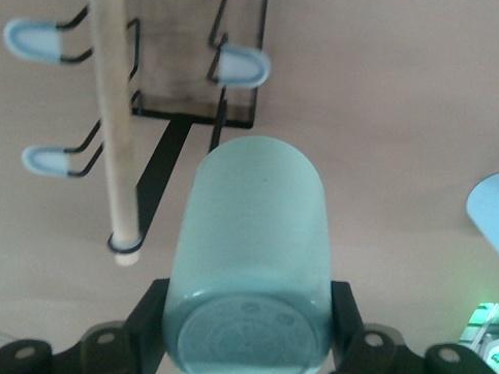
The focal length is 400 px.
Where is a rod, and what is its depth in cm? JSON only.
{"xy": [114, 129], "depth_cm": 18.5}
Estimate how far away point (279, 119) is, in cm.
38.1
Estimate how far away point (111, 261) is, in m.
0.48
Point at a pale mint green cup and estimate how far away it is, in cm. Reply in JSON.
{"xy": [247, 317], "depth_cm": 11.9}
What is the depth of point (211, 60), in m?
0.35
